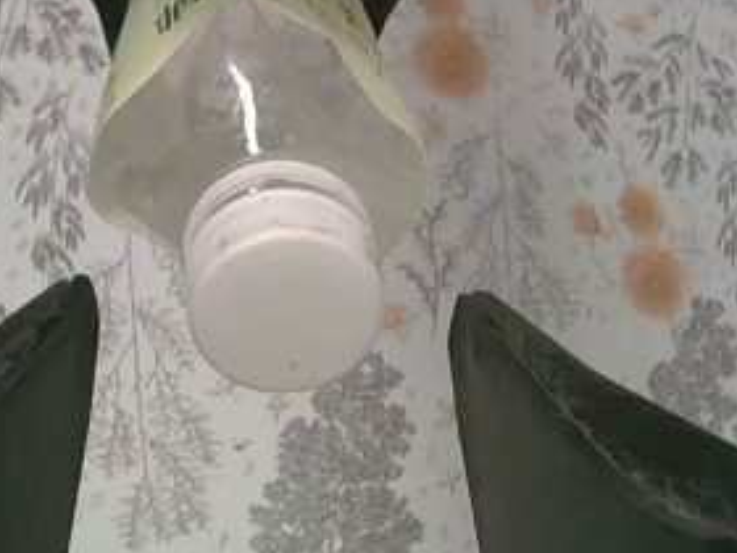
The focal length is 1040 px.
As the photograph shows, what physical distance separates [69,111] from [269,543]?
0.239 metres

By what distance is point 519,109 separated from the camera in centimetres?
60.9

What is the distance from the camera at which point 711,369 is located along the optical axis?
61.9cm

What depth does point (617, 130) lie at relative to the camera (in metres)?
0.628

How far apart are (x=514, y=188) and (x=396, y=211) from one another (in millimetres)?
414

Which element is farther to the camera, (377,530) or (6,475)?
(377,530)

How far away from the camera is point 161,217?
184 mm

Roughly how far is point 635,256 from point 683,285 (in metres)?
0.034

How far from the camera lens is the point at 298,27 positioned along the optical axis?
0.586ft

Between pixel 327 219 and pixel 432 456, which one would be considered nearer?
pixel 327 219

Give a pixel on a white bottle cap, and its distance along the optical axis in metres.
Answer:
(282, 293), 0.152 metres

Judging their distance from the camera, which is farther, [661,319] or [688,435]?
[661,319]

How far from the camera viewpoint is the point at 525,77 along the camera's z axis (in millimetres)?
613

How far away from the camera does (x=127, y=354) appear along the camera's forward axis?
0.511 meters

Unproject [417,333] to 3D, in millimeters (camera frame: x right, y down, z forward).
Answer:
(25, 29, 563)

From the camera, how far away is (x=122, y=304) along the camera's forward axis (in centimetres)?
51.4

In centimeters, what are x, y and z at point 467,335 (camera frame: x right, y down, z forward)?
(1.3, 0.8, 14.2)
